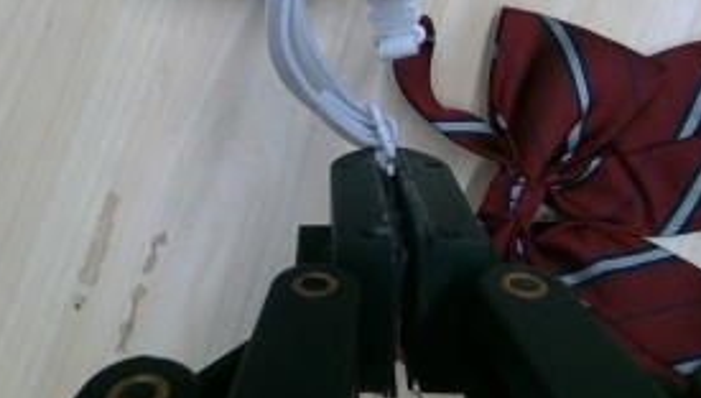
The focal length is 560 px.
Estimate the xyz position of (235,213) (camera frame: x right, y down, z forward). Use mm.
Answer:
(-45, 5, 217)

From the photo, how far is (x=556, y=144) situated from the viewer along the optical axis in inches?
7.26

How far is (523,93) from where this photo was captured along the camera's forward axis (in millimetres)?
191

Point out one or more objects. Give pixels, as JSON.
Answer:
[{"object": "striped bow tie", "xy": [613, 162]}]

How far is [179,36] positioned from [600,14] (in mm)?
160

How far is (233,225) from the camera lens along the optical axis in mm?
217

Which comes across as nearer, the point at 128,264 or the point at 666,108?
the point at 666,108

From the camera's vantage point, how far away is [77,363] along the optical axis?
0.755 feet

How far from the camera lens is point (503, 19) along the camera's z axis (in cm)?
19.2

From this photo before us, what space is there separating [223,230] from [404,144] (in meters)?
0.078

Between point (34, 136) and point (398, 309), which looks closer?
point (398, 309)

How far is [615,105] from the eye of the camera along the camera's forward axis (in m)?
0.181

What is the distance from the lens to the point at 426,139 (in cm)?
20.4

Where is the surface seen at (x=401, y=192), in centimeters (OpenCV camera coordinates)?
(0.9, -0.1, 9.7)

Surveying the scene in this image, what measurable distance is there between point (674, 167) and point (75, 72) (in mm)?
232

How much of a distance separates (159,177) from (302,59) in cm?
13.3

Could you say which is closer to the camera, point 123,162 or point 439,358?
point 439,358

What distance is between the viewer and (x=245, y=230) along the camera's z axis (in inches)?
8.52
